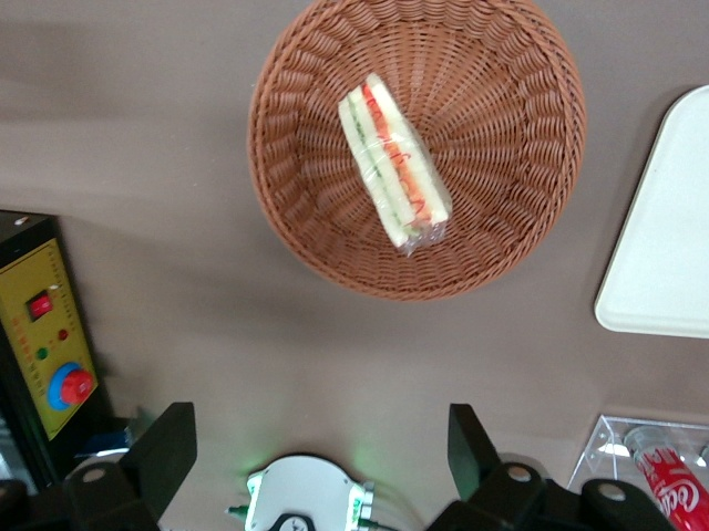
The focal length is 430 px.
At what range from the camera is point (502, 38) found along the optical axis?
0.347 m

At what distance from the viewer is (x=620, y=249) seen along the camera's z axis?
45.3 centimetres

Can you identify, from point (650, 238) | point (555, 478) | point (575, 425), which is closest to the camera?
point (650, 238)

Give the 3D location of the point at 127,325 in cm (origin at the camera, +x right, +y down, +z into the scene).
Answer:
(-30.4, 7.2, 56.7)

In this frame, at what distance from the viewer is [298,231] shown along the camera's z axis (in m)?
0.433

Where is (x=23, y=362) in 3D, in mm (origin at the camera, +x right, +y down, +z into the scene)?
(-361, 99, 462)

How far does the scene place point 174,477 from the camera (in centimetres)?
13.2

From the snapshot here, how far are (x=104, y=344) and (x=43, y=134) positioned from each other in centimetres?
28.1

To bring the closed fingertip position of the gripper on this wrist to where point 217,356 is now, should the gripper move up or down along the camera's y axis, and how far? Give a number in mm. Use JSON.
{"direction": "down", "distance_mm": 63}

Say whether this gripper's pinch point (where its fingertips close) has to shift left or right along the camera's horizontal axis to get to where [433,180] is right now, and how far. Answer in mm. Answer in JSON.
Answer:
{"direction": "right", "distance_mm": 72}

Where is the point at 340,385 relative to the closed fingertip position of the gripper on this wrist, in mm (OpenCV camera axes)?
(-11, 104, 425)

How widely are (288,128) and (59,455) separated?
50.0cm

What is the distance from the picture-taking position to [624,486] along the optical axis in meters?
0.095

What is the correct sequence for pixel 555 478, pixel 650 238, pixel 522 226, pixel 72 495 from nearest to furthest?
pixel 72 495 < pixel 522 226 < pixel 650 238 < pixel 555 478

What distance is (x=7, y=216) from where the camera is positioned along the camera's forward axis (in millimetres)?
475

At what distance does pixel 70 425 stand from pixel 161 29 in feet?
1.614

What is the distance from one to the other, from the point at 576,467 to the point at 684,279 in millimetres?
321

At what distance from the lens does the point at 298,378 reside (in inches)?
23.14

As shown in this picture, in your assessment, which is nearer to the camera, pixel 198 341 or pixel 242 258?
pixel 242 258

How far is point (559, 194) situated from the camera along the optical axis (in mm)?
383

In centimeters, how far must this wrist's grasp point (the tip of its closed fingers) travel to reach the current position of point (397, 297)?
29.1

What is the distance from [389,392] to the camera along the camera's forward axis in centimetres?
58.7

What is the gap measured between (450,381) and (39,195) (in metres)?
0.544

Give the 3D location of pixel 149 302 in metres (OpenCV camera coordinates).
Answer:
(-0.266, 0.040, 0.546)

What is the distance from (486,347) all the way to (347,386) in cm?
19.3

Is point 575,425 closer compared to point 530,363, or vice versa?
point 530,363
